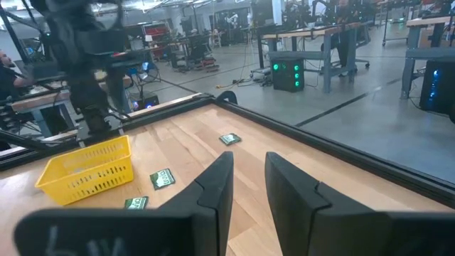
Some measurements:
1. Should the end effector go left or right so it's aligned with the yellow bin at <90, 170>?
My answer: left.
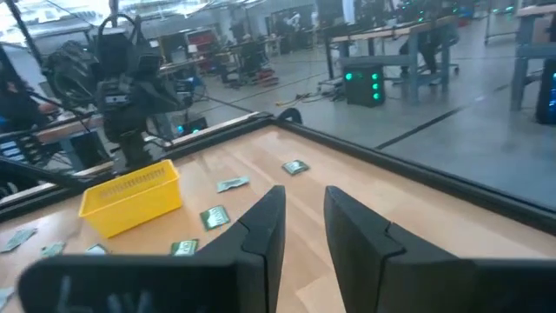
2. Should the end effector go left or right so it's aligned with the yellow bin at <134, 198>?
My answer: left.
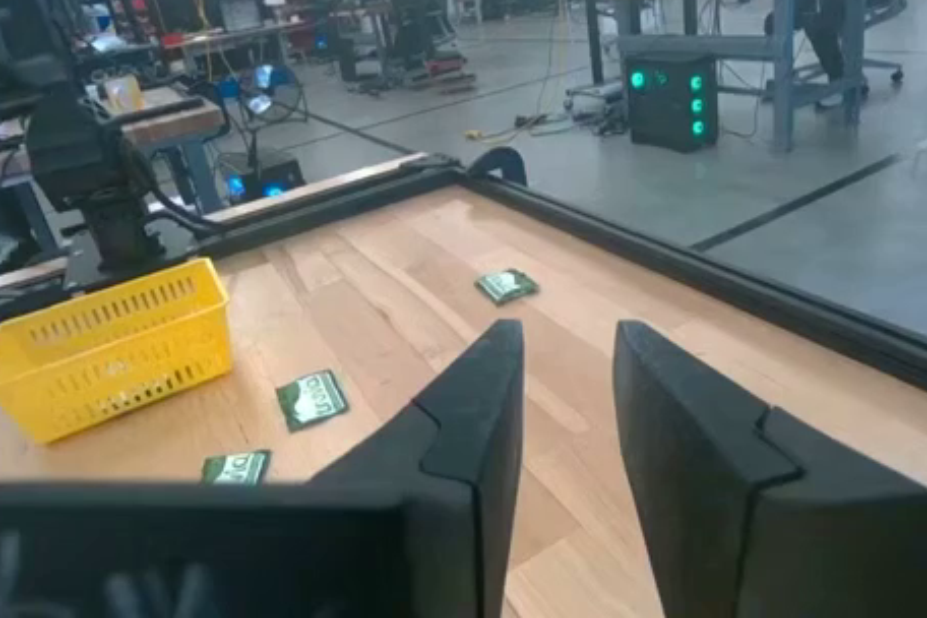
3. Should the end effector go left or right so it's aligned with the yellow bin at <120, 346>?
My answer: left.
